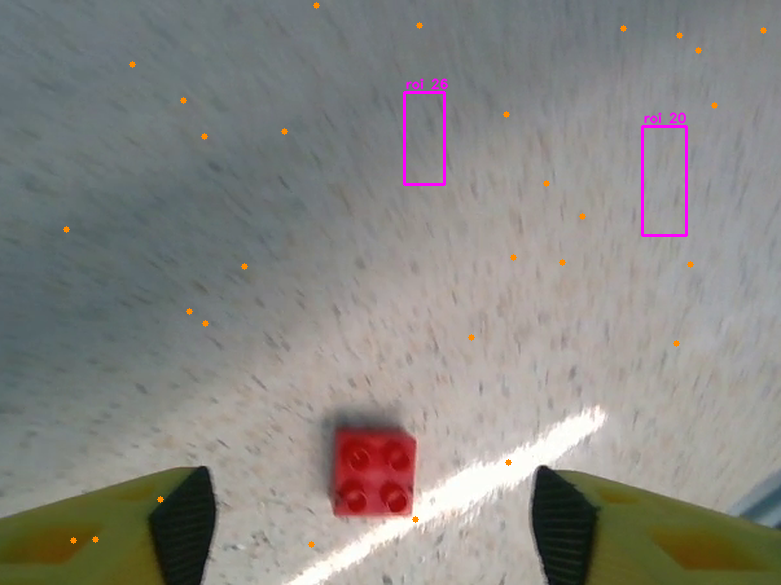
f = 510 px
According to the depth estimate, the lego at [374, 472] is 20 centimetres from the camera.
